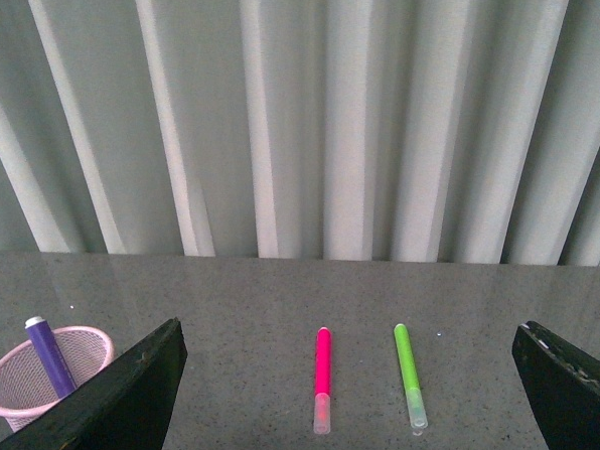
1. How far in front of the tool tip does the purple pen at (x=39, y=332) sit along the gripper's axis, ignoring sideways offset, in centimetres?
17.7
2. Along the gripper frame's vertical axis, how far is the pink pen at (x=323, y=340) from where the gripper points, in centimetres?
down 26.1
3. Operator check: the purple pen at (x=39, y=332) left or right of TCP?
left
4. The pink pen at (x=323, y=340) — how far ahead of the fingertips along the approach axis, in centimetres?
26.8
